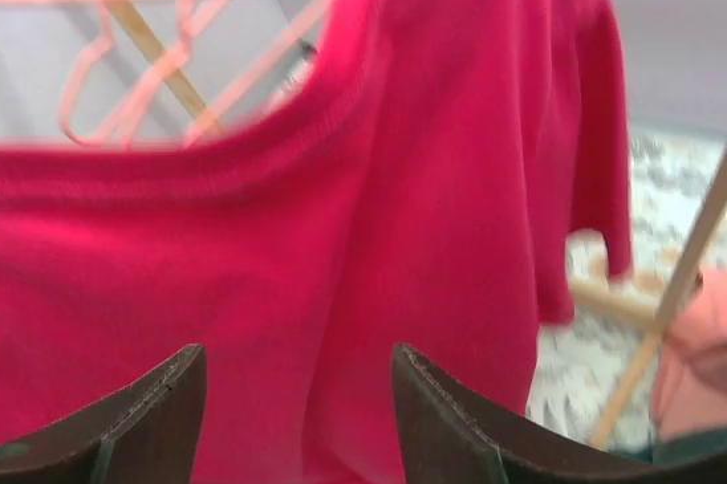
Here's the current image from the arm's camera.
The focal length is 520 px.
Query: How far does the hand have to reach forward to get level with the red garment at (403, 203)?
[A] 11.2 centimeters
[B] 23.1 centimeters
Result: A
Query: Should the TCP slide left or right to align with the red garment?
[A] left
[B] right
Result: B
